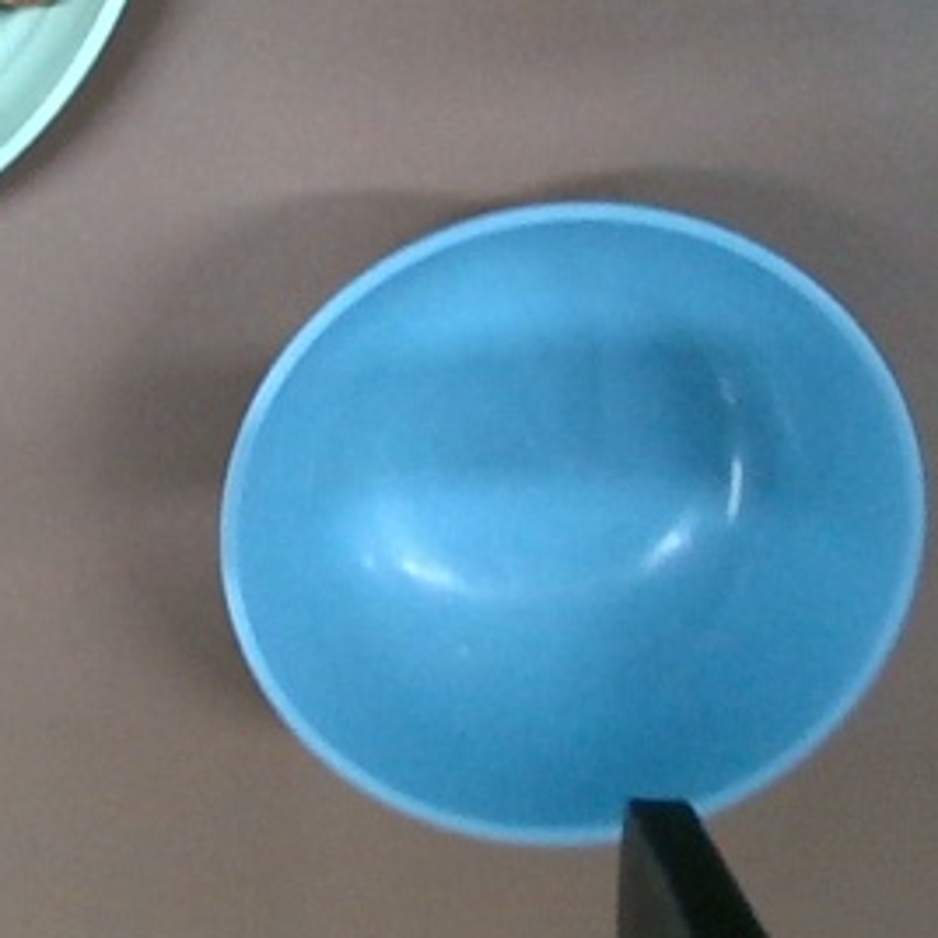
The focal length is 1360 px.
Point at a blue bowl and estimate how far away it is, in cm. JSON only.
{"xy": [572, 516], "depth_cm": 31.2}
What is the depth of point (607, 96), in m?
0.29
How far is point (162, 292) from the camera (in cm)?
30.4
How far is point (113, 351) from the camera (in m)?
0.31
